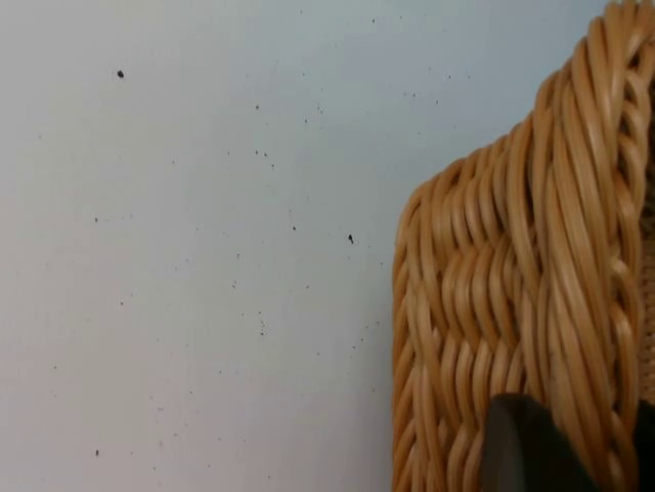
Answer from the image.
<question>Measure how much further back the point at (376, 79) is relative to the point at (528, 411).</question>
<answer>About 208 mm further away.</answer>
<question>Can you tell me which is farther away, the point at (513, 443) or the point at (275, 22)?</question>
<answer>Probably the point at (275, 22).</answer>
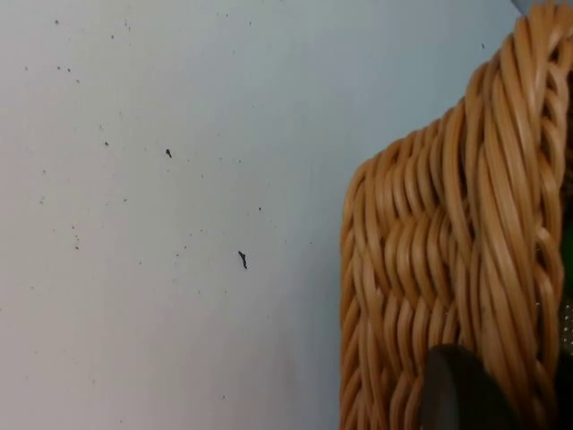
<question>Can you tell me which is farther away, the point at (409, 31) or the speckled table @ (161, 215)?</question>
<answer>Probably the point at (409, 31).</answer>
